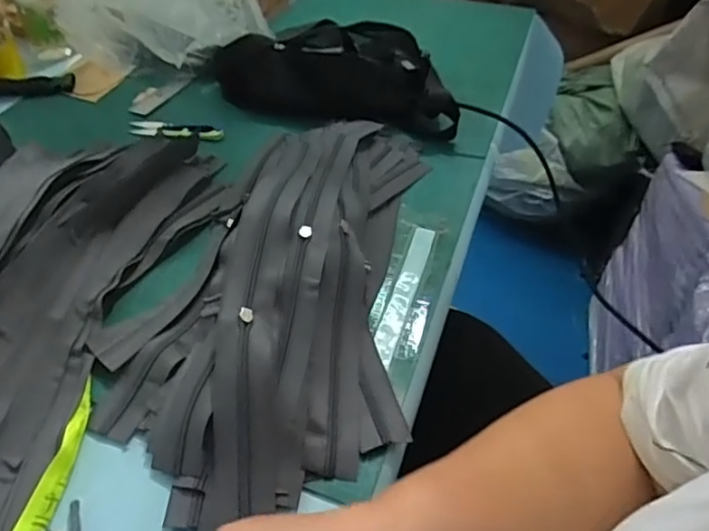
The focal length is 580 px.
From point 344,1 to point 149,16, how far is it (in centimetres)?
51.1

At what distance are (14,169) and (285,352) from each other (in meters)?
0.338

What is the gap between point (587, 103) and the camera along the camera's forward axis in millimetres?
1493

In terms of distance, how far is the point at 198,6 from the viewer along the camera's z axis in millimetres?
687

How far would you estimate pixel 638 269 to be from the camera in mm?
1228

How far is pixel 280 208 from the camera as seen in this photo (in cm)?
48.9

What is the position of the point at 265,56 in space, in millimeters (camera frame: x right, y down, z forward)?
(-111, -262, 710)

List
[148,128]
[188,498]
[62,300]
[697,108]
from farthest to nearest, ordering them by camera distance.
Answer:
[697,108] > [148,128] > [62,300] > [188,498]

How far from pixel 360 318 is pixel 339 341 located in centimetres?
3.5

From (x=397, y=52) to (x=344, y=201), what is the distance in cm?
31.7

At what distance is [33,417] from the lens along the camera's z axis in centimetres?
41.1

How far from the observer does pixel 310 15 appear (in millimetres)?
1065

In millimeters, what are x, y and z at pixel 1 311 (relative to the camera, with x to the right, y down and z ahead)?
(-277, 36, 435)

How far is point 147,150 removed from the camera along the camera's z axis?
0.606 meters

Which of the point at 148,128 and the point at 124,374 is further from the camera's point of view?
the point at 148,128

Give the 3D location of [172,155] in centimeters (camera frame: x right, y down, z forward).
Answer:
(-20.2, -12.3, 62.6)

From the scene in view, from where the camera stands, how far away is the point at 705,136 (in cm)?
128.4

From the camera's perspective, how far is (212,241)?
544mm

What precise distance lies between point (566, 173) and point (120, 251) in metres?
1.260

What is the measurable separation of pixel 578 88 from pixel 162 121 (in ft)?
3.810

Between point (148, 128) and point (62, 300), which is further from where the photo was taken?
point (148, 128)

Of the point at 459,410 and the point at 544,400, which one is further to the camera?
the point at 459,410

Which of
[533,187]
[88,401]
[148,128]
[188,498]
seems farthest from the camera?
[533,187]
